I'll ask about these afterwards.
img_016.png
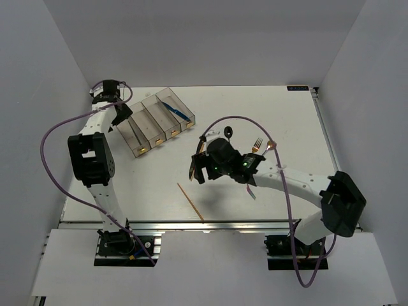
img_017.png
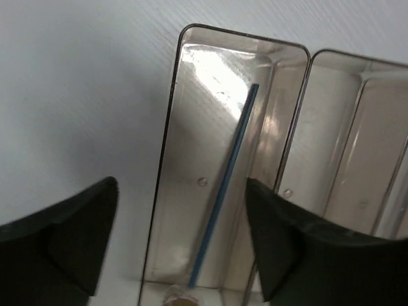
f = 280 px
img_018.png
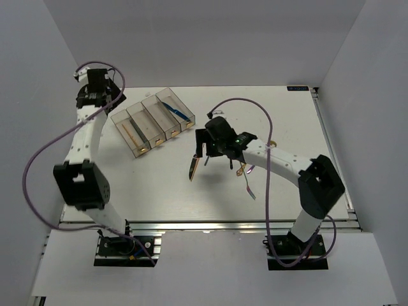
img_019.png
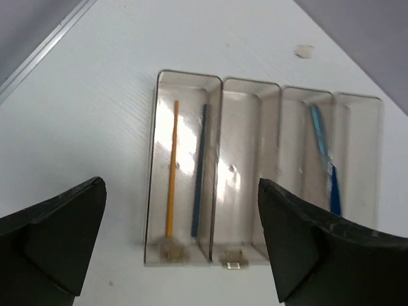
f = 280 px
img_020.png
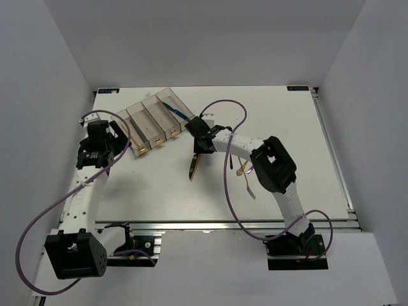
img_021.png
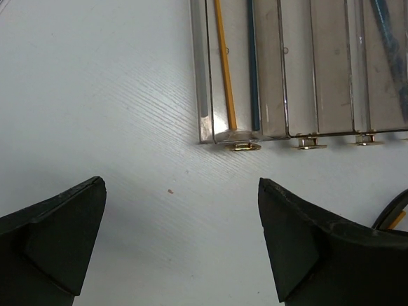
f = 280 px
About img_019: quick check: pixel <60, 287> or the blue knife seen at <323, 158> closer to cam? Pixel <60, 287> is nearer the lens.
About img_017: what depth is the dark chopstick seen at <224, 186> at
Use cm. Somewhere near 24.5 centimetres.
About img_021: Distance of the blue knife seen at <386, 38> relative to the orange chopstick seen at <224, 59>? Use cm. 23.8 centimetres
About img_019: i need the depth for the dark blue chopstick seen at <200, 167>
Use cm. Maybe 39.0 centimetres.
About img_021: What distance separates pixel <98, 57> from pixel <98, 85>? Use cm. approx 3.1 centimetres
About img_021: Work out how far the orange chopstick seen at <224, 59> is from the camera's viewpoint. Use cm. I'd estimate 33.0 centimetres.
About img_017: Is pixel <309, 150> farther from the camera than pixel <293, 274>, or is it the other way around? Farther: pixel <309, 150>
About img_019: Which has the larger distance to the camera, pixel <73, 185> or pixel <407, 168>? Farther: pixel <407, 168>
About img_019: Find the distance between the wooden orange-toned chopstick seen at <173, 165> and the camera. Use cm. Its depth is about 37.8 centimetres.
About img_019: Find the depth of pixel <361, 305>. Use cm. Its depth is about 6.4 centimetres.
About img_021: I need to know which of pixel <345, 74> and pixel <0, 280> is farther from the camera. Pixel <345, 74> sits farther back.
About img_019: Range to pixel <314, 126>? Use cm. Approximately 43.3 centimetres.
